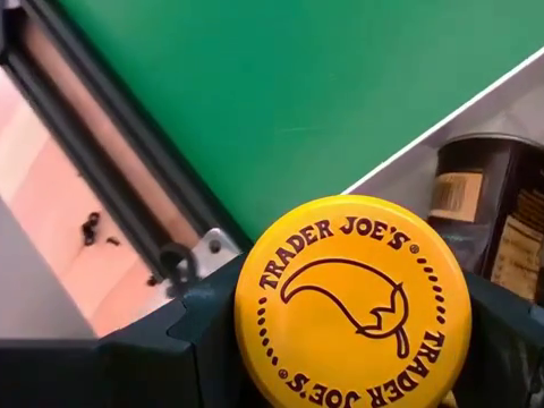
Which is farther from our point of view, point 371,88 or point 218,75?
point 218,75

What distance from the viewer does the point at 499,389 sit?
0.193ft

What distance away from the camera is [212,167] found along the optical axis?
262 mm

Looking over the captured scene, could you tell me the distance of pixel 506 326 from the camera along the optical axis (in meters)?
0.060

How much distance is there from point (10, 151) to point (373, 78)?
0.317m

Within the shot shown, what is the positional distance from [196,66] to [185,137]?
0.050m

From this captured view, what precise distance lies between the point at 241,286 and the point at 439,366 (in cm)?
4.0

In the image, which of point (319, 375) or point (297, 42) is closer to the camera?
point (319, 375)

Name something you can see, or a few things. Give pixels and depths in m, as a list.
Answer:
- green table mat (304,102): 0.228 m
- black frame rail (96,150): 0.288 m
- yellow lid (351,305): 0.068 m

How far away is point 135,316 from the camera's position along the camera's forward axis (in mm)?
299

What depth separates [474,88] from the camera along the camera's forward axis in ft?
0.615

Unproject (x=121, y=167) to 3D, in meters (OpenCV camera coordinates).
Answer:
(-0.113, -0.028, 0.284)

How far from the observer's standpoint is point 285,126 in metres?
0.235

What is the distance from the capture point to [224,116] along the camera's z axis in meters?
0.252

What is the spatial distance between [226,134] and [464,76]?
150mm

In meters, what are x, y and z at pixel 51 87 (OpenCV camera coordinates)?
(-0.172, -0.091, 0.298)

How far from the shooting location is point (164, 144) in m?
0.268

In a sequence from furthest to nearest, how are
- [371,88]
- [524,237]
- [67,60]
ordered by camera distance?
[67,60] → [371,88] → [524,237]
